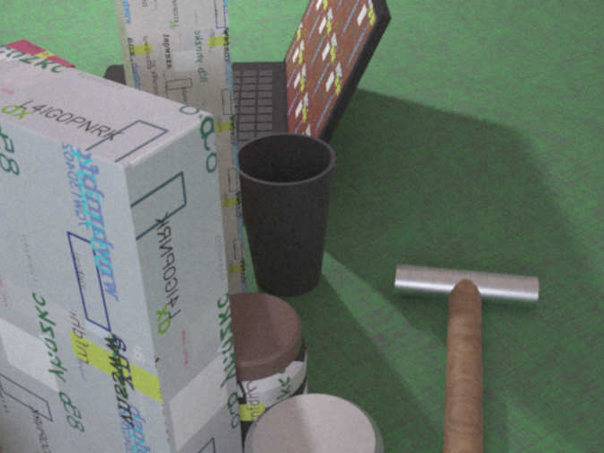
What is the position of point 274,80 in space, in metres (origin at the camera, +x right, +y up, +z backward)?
(-0.032, 0.171, -0.964)

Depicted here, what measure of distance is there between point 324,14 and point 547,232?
0.328 meters

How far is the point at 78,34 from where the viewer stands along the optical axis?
1.115m

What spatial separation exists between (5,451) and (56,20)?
2.557 feet

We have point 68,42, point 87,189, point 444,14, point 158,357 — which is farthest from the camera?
point 444,14

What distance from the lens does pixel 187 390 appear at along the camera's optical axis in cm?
39.3

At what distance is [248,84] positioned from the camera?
95.6 cm

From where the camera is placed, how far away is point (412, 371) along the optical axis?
591 mm

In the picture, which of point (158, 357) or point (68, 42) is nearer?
point (158, 357)

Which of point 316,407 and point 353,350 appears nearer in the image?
point 316,407

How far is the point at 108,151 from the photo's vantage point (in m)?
0.315

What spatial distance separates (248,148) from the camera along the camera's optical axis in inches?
25.12

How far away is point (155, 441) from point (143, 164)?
0.155m

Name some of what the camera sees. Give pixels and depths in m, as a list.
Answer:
- cup (286, 208): 0.601 m
- hammer (465, 336): 0.583 m

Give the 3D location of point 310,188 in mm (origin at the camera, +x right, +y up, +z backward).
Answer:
(6, 28, -595)

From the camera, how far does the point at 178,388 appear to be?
1.265 ft

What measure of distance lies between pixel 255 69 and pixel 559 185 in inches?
15.49

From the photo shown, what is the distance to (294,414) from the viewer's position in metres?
0.400
